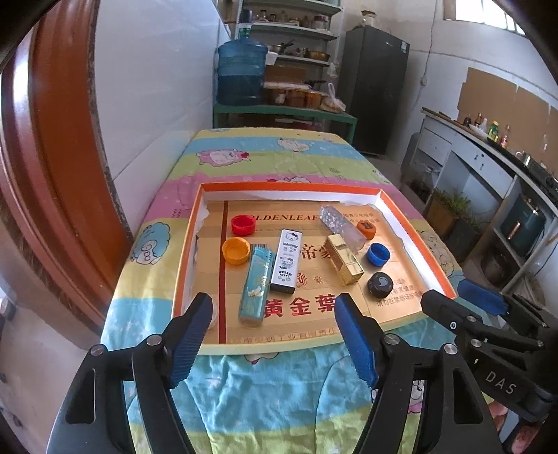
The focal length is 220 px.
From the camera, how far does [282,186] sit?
1.031ft

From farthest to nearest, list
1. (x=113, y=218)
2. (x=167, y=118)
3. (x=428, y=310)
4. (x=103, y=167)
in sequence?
(x=167, y=118)
(x=113, y=218)
(x=103, y=167)
(x=428, y=310)

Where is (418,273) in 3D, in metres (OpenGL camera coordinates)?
(0.197, -0.047, -0.246)

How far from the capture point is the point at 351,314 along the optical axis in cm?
9.3

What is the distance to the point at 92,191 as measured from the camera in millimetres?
172

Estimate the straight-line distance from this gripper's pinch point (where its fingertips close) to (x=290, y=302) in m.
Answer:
0.081

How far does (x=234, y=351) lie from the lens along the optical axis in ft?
0.483

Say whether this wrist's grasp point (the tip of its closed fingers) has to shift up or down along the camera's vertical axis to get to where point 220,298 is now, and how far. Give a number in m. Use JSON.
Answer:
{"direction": "down", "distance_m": 0.023}

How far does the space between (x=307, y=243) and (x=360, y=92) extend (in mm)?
2156

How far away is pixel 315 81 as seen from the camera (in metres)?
1.743

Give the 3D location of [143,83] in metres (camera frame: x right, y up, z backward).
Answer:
(-0.211, 0.249, -0.229)

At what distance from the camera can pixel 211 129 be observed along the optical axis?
62.9 cm

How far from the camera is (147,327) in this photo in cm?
16.5

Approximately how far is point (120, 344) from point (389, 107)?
259.6cm

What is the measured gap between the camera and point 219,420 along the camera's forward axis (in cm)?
11.8

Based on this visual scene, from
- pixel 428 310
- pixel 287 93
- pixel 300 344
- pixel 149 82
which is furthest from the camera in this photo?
pixel 287 93

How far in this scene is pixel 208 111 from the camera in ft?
2.666

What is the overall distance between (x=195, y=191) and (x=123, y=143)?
0.484ft

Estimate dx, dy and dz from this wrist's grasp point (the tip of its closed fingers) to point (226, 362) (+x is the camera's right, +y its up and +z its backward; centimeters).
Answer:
(-4.0, -6.7, -2.4)

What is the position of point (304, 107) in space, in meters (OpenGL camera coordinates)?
(0.170, 0.758, -1.067)

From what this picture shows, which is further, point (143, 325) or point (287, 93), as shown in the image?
point (287, 93)

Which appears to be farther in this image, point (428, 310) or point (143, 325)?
point (143, 325)

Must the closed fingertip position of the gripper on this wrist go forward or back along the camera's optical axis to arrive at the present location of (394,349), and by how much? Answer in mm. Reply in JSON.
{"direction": "back", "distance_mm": 65}

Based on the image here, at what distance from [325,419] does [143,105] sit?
0.459 meters

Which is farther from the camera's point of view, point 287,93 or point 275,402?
point 287,93

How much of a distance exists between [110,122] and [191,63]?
471 millimetres

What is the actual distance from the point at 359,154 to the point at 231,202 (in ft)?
1.489
